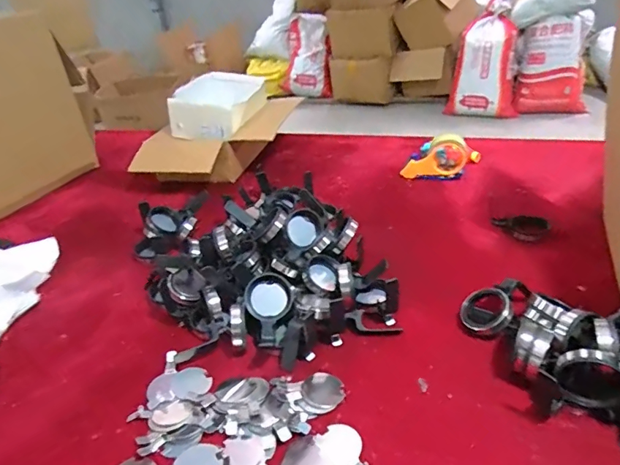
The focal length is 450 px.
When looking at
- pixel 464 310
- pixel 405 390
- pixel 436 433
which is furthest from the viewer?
pixel 464 310

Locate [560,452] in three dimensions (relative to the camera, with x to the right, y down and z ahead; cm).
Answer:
(28.1, 24.7, 50.9)

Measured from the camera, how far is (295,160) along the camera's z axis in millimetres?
1414

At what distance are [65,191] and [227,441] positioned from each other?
1.099 metres

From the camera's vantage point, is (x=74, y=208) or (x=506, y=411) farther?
(x=74, y=208)

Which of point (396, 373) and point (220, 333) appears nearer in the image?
point (396, 373)

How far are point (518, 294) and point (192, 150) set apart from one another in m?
0.923

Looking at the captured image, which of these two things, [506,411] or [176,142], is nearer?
[506,411]

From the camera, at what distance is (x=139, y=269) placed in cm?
94.4

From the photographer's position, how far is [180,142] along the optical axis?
1315 mm

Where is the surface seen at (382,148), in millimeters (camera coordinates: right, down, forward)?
(208, -242, 1311)

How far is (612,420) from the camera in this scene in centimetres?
51.1

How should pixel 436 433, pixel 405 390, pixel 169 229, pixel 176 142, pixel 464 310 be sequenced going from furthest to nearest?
pixel 176 142 → pixel 169 229 → pixel 464 310 → pixel 405 390 → pixel 436 433

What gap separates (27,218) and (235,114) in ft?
2.252

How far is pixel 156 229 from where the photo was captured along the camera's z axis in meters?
0.994

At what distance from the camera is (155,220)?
39.05 inches

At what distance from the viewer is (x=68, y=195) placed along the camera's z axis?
136.5cm

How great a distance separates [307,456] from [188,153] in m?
0.966

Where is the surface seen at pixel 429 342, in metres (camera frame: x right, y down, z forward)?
(0.176, 0.162, 0.669)

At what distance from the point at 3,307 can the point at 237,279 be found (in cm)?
45.1

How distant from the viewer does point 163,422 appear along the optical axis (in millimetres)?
594

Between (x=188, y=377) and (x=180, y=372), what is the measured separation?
0.019 m

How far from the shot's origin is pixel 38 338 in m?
0.795
